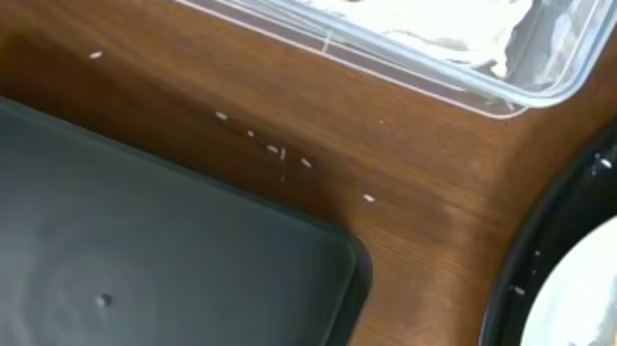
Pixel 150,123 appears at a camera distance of 35.9 cm.
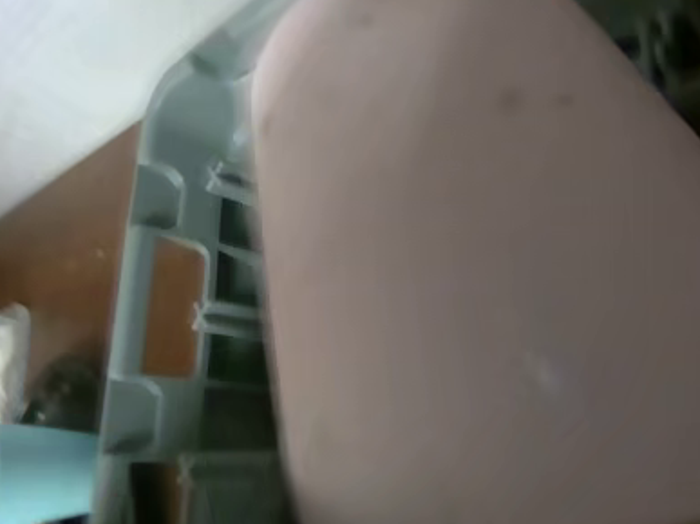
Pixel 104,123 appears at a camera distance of 55.0 cm.
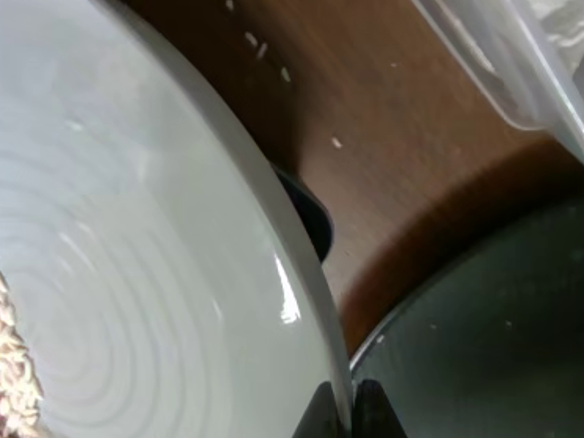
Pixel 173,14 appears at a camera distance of 20.3 cm.
